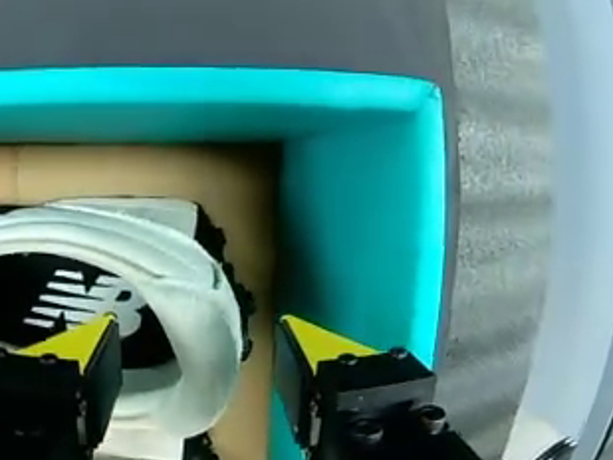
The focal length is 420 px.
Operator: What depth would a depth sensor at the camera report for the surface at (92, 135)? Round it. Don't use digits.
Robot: six inches
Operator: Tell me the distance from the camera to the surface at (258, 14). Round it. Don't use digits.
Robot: nine inches
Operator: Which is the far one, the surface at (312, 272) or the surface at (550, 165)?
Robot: the surface at (550, 165)
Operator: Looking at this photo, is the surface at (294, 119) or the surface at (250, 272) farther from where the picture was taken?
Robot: the surface at (250, 272)
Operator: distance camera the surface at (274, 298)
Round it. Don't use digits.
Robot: nine inches
